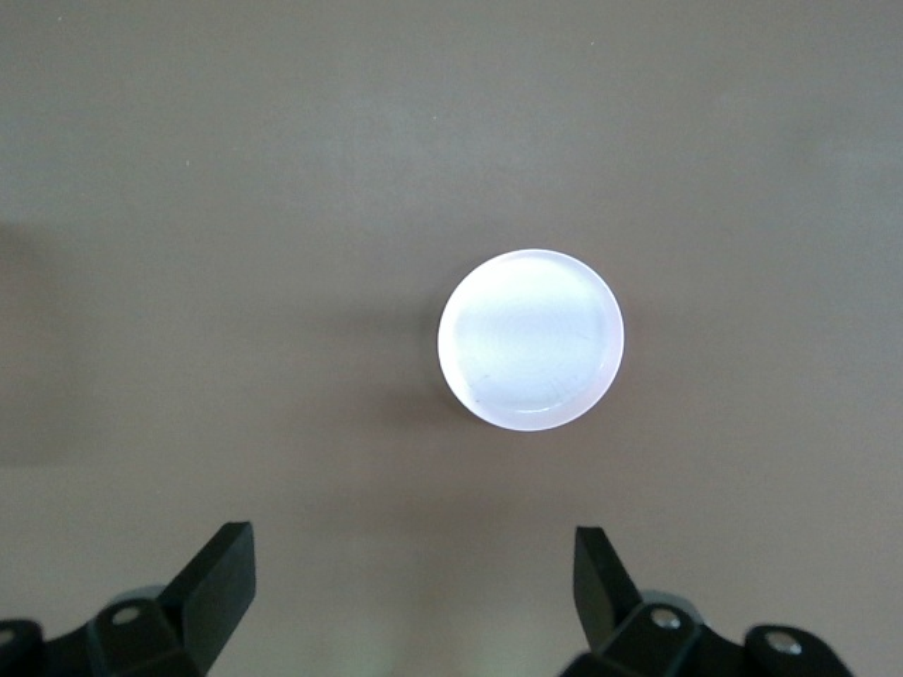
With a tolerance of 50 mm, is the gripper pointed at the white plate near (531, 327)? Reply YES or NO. NO
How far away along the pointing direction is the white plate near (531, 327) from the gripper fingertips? about 396 mm
